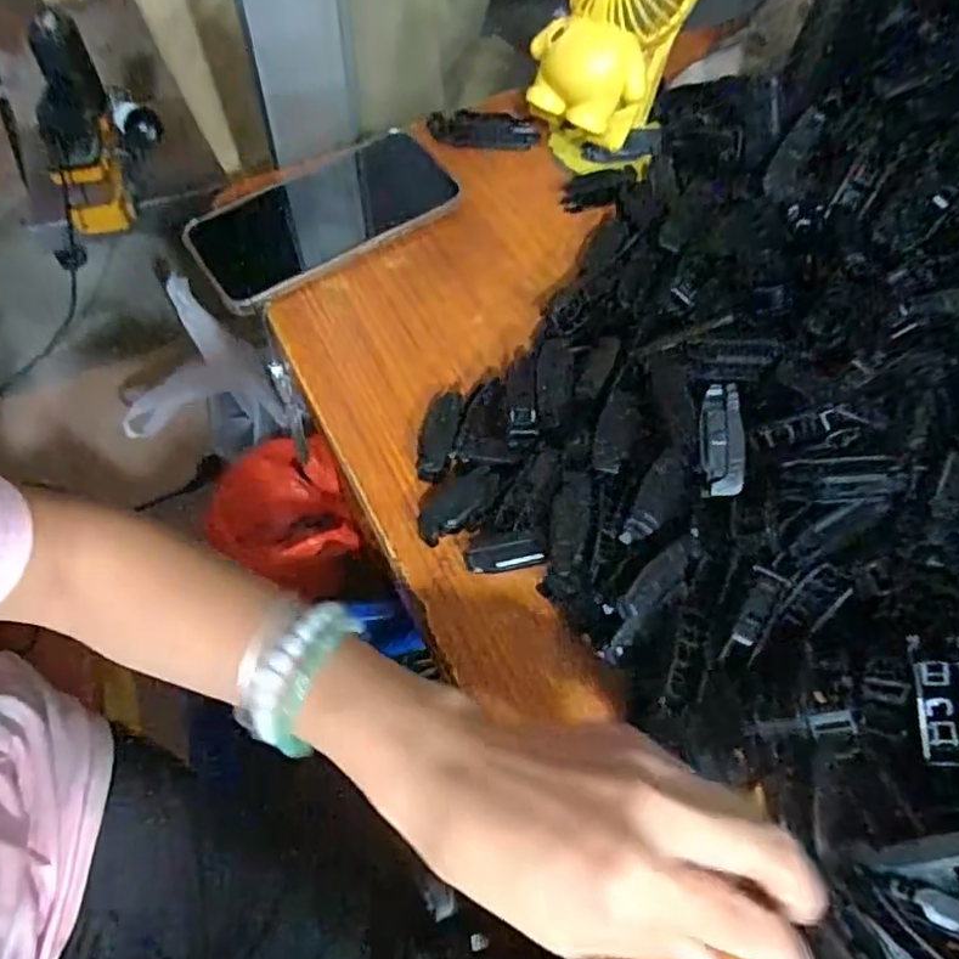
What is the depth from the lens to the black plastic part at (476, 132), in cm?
50.0
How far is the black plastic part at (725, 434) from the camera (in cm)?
31.8
